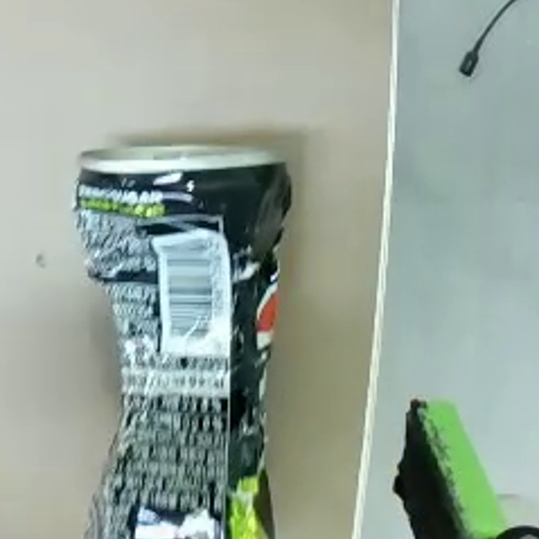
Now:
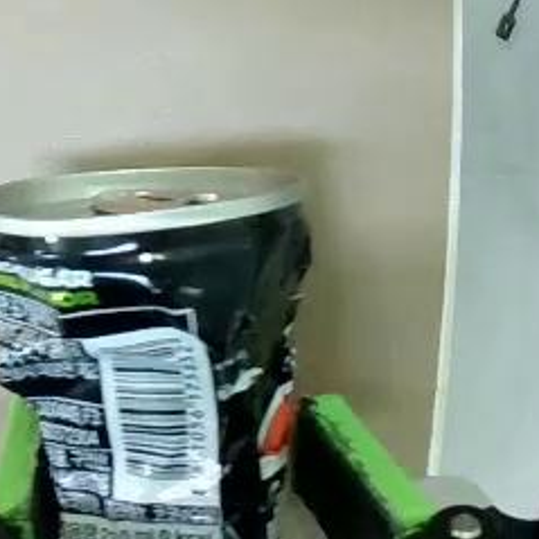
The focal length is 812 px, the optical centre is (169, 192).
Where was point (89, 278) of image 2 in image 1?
[158, 197]
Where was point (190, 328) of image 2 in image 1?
[219, 230]
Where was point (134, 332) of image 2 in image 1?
[183, 234]
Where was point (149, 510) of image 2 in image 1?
[183, 362]
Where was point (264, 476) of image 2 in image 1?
[259, 346]
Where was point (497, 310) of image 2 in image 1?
[454, 327]
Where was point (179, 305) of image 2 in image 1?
[213, 214]
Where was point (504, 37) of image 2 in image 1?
[467, 73]
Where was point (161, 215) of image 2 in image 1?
[202, 160]
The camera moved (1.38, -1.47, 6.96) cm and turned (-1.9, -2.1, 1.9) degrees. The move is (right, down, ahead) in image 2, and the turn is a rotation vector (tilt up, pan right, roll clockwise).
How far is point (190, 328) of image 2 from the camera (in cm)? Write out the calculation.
In image 1: (219, 230)
Lens distortion: small
Corrected for the turn = (219, 230) rotated by (1.9, 2.1, -1.9) degrees = (250, 201)
Disparity in y = 201 − 328 = -127 px
Pixels from centre = 201 − 192 = 9 px
Depth = (focal length × move down − pixels from centre × move ahead) ÷ disparity = (812 × (-1.47) − 9 × 6.96) ÷ (-127) = (-1193.64 − 62.64) ÷ (-127) = -1256.28 ÷ (-127) = 9.9 cm
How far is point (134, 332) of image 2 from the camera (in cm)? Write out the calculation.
In image 1: (183, 234)
Lens distortion: small
Corrected for the turn = (183, 234) rotated by (1.9, 2.1, -1.9) degrees = (214, 206)
Disparity in y = 206 − 332 = -126 px
Pixels from centre = 206 − 192 = 14 px
Depth = (focal length × move down − pixels from centre × move ahead) ÷ disparity = (812 × (-1.47) − 14 × 6.96) ÷ (-126) = (-1193.64 − 97.44) ÷ (-126) = -1291.08 ÷ (-126) = 10.2 cm
